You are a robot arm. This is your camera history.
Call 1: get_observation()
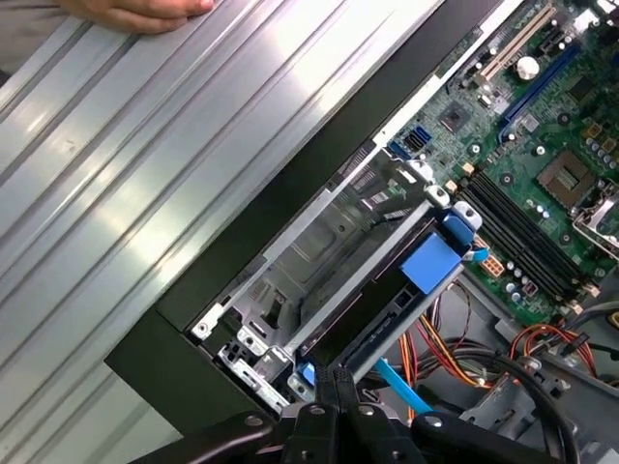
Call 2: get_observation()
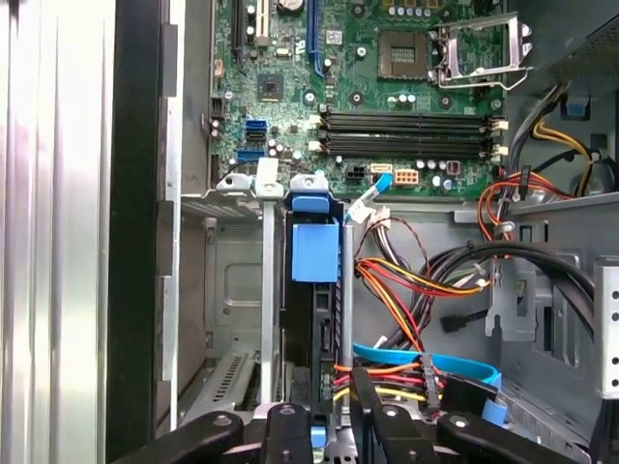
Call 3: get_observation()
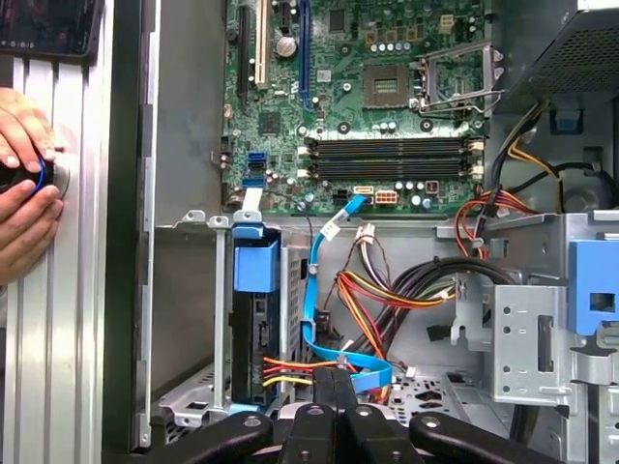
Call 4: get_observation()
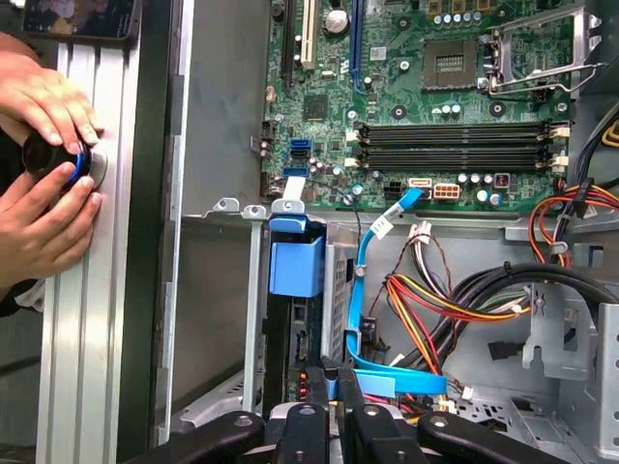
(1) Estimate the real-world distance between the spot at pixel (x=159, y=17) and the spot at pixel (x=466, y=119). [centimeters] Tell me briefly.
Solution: Around 22.6 cm, point to point.
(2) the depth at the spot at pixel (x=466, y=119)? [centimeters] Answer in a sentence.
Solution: I'd estimate 29.8 cm.
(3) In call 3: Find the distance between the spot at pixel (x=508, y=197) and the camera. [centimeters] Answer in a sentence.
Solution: Its depth is about 29.6 cm.
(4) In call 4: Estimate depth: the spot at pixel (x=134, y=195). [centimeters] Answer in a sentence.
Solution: I'd estimate 19.6 cm.
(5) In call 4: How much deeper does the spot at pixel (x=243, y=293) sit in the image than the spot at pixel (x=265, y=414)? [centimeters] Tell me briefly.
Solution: Roughly 13.4 cm.
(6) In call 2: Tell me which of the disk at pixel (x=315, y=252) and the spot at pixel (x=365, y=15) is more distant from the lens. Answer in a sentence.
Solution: The spot at pixel (x=365, y=15) is further away.
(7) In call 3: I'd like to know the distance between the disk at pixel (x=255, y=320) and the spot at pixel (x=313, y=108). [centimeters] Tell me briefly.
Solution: Close to 22.0 cm.
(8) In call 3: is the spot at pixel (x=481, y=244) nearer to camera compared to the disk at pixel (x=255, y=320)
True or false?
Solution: False
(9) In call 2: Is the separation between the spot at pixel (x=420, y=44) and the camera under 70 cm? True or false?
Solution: True
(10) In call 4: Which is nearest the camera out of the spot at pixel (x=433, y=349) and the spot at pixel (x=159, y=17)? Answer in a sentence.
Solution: The nearer one is the spot at pixel (x=159, y=17).
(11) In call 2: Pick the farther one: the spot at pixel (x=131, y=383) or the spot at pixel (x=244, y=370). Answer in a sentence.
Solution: The more distant is the spot at pixel (x=244, y=370).
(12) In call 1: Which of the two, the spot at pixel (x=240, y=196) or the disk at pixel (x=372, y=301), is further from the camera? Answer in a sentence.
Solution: The farther one is the spot at pixel (x=240, y=196).
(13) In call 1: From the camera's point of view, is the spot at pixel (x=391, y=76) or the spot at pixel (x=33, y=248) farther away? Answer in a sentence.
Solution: The spot at pixel (x=33, y=248) is the farther one.
